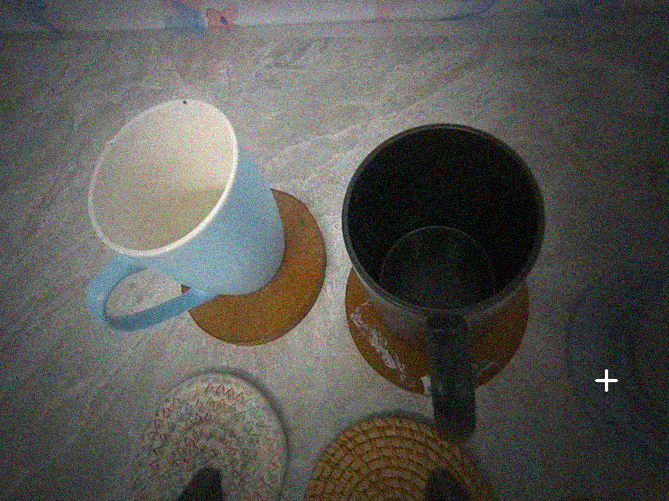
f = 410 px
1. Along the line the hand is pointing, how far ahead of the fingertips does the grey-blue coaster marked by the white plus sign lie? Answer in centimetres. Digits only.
10.6
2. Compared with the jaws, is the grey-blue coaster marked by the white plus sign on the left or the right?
right
